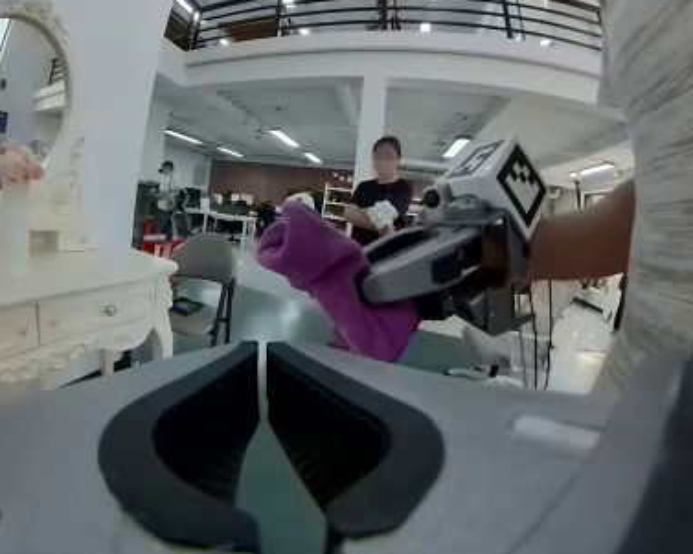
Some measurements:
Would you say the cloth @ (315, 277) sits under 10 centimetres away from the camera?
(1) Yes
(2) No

(2)

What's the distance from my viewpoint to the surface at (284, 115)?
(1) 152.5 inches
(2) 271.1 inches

(1)

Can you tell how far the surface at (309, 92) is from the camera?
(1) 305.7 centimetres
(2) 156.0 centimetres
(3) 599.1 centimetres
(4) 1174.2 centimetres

(1)

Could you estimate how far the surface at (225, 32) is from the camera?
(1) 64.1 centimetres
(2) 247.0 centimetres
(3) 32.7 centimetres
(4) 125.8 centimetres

(2)

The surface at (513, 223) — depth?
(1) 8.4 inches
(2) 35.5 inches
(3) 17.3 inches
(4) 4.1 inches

(1)

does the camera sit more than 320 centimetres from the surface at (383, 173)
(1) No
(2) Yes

(1)

